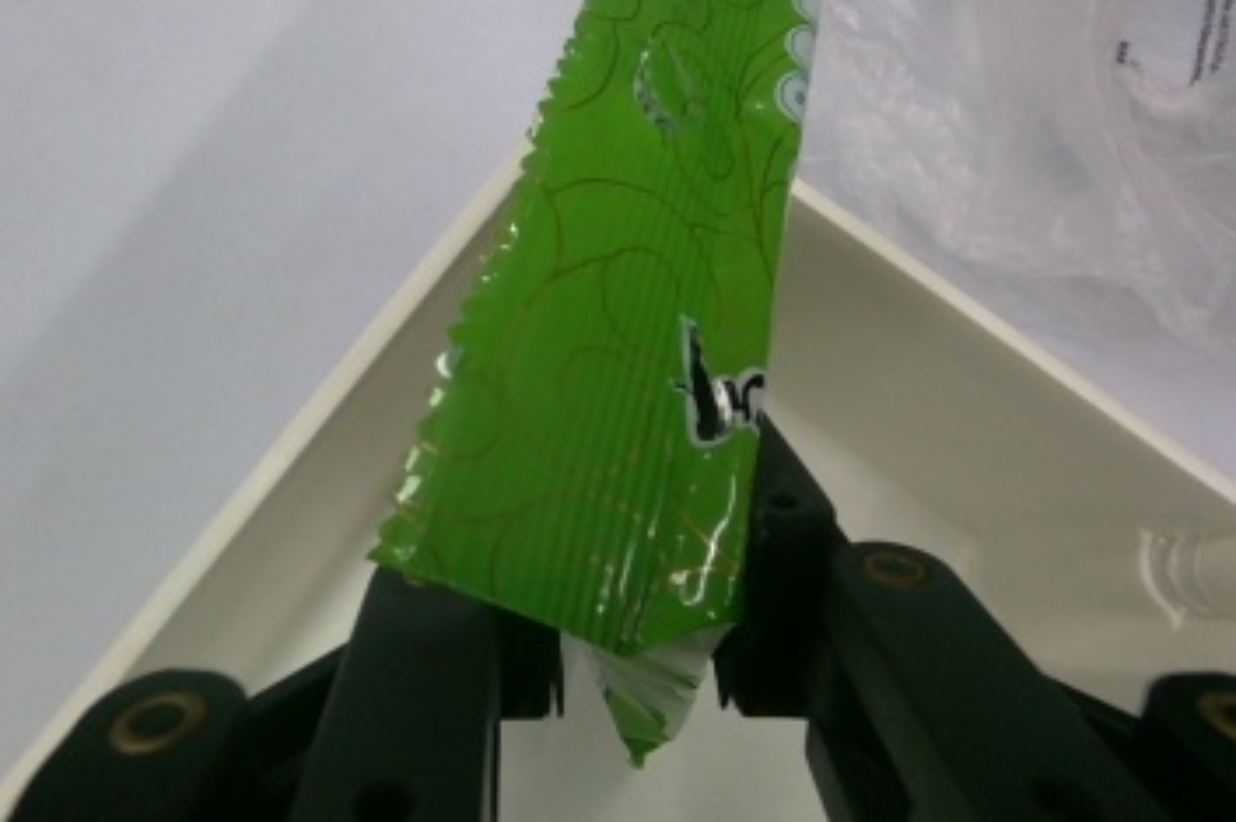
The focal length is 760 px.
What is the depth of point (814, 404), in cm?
21.6
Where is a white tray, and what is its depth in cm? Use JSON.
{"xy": [978, 463], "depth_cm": 19.4}
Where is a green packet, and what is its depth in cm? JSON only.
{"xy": [572, 501], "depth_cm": 7.0}
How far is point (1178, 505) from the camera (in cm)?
16.5
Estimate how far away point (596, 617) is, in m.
0.069
